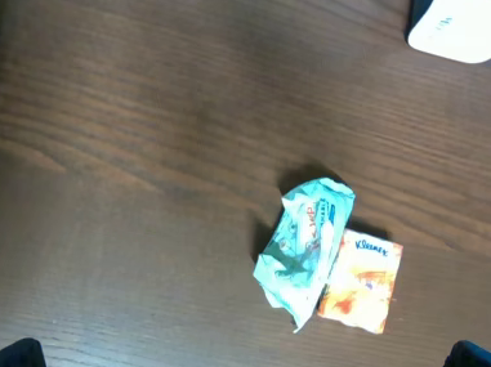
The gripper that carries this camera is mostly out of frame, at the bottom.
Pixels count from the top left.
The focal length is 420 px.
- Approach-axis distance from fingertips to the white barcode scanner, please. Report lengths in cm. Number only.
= 32.6
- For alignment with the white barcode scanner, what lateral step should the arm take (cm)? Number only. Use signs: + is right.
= 19.5
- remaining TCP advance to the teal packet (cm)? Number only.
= 20.2
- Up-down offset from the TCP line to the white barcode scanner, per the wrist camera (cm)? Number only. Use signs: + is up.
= 7.0
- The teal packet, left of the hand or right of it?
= right
